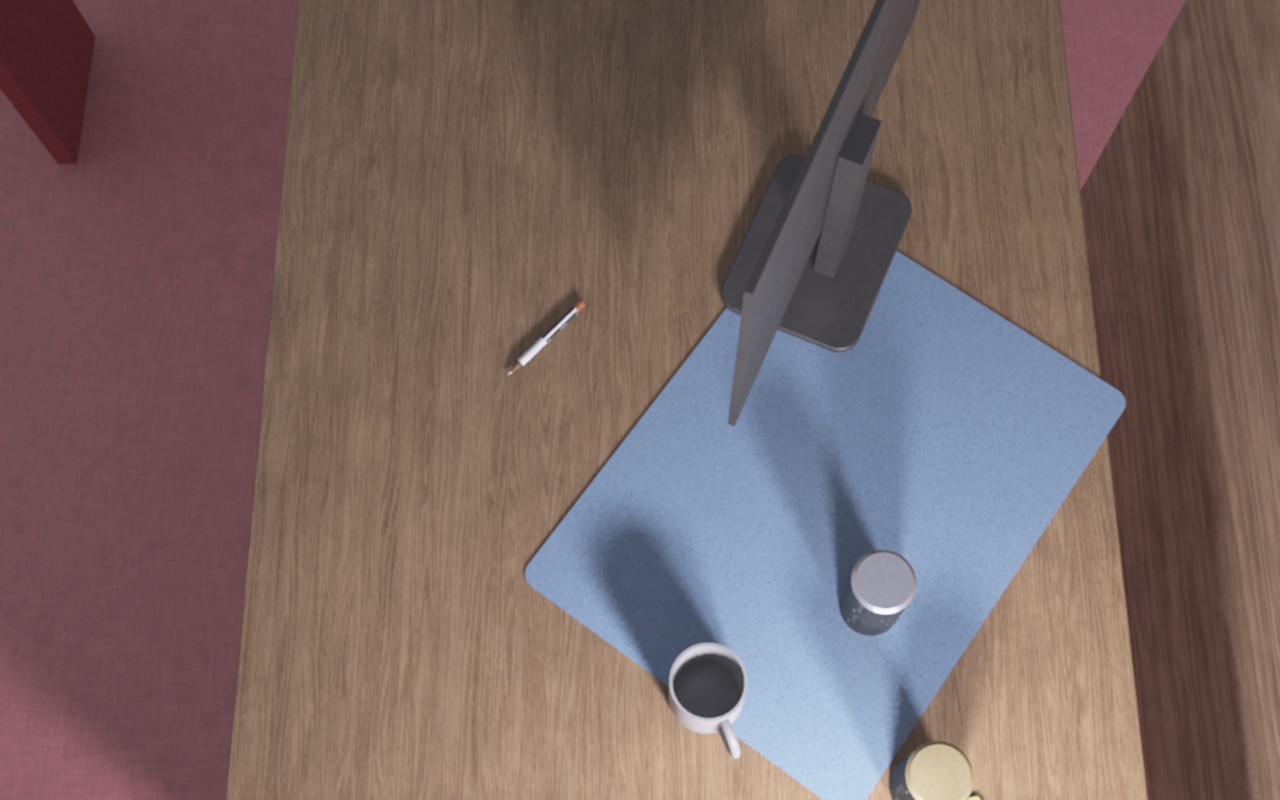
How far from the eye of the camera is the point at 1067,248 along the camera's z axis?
5.848 ft

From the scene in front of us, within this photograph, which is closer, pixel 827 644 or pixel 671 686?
pixel 671 686

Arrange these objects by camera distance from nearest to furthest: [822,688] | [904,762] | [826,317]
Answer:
[904,762] < [822,688] < [826,317]

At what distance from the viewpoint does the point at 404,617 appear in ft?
5.390

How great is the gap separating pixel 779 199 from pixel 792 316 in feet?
0.495

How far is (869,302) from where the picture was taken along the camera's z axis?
1749 millimetres

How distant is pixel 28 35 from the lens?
103.80 inches

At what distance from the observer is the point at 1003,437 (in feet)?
5.581

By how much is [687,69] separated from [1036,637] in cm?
79.7

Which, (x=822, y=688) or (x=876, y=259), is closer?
(x=822, y=688)

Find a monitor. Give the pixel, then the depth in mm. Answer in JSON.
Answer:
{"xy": [828, 204], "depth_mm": 1606}

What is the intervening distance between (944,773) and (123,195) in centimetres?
200.8

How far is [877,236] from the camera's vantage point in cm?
177.7

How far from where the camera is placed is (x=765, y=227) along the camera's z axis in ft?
5.850

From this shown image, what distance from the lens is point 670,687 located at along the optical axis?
1.522 metres

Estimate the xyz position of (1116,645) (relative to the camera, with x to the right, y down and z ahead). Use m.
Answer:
(0.511, 0.263, 1.622)

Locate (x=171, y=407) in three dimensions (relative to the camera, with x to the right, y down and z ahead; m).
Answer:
(-0.832, 0.013, 2.689)

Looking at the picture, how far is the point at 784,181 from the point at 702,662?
58.2 cm
